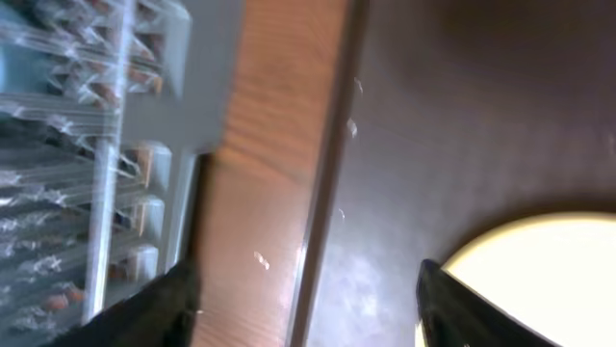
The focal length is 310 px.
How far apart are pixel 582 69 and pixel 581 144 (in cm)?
4.5

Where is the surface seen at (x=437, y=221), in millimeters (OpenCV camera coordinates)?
(95, 35, 224)

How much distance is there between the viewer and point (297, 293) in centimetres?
26.9

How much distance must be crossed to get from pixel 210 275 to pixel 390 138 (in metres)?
0.211

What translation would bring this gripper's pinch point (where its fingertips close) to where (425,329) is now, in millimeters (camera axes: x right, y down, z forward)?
(35, 10, -7)

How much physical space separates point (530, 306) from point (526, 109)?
131 millimetres

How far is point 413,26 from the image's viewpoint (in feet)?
0.711

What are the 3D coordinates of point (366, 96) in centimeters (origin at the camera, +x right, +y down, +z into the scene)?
(4.6, -5.6, 23.3)

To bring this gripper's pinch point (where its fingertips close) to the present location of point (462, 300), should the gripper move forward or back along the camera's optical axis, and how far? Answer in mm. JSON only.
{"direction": "back", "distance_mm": 25}

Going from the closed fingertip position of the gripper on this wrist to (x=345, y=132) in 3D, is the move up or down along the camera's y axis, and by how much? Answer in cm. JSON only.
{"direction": "up", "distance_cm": 6.5}

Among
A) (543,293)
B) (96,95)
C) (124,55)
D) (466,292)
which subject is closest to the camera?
(466,292)

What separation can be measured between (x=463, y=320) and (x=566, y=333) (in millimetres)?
204

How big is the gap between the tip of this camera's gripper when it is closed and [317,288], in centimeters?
17.9

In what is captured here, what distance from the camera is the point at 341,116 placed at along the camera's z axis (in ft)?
0.791

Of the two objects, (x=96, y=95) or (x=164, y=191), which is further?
(x=96, y=95)

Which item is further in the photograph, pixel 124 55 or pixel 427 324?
pixel 124 55

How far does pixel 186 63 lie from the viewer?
0.731 feet

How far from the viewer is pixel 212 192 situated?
292mm

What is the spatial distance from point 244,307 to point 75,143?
9.70 inches

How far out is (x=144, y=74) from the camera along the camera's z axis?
0.196m

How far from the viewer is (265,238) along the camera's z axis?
0.276m

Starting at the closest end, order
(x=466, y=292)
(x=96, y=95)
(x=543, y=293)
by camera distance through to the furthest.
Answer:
(x=466, y=292) < (x=543, y=293) < (x=96, y=95)

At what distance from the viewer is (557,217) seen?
19.8 centimetres

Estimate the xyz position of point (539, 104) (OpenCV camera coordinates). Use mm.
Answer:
(149, -43, 196)

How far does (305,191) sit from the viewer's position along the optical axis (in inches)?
10.15

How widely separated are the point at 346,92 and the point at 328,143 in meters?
0.041

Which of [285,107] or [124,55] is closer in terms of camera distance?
[124,55]
